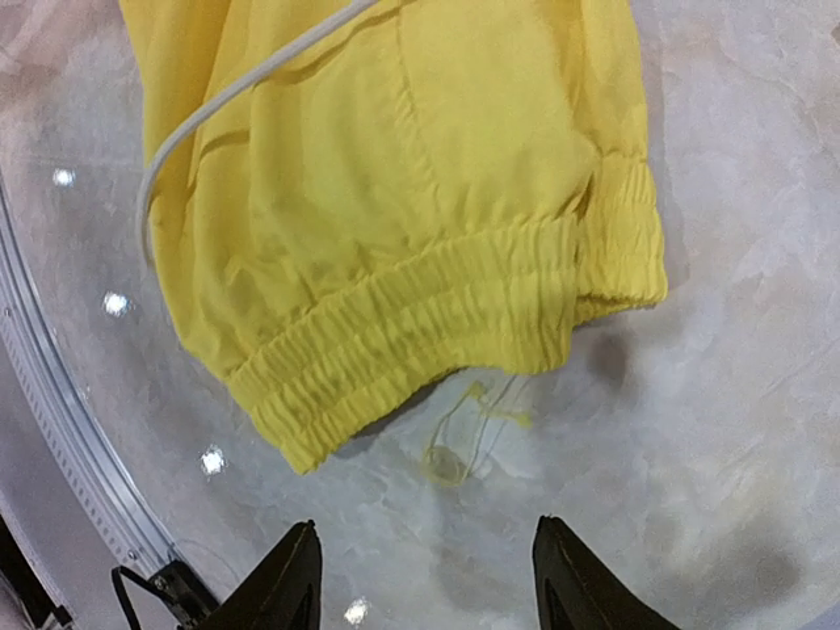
**Given the gripper's current pointing direction, how far ahead of the fingertips is the drawstring, in centimeters?**
The forward offset of the drawstring from the gripper's fingertips along the approach axis is 10.4 centimeters.

**Sideways, where's the drawstring compared to the fingertips, in centimeters?**
Measured left/right from the fingertips, the drawstring sits 7.9 centimeters left.

**Say the move that gets the fingers lined up with the gathered elastic waistband. Measure in centimeters.**
Before approaching the gathered elastic waistband, the arm must first move 0.1 centimeters left and 2.4 centimeters up.

**Does the TCP fall short of the gathered elastic waistband after 20 centimeters along its heading? (yes/no)**
No

